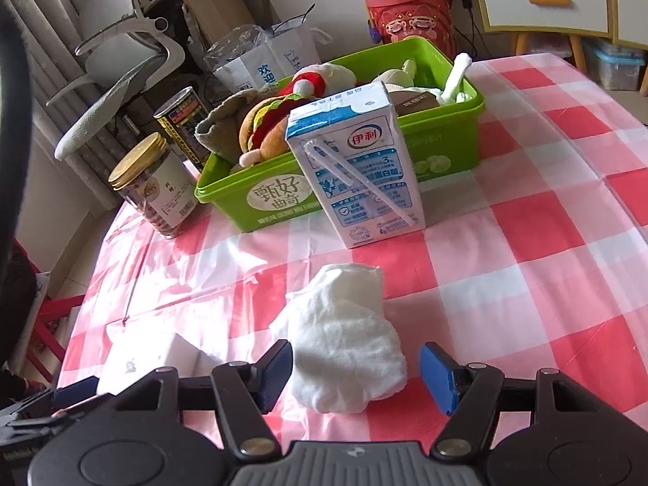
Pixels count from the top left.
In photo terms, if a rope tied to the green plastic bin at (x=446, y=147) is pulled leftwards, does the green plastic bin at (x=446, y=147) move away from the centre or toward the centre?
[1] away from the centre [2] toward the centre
2

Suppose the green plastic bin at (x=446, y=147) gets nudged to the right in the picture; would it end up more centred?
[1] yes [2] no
2

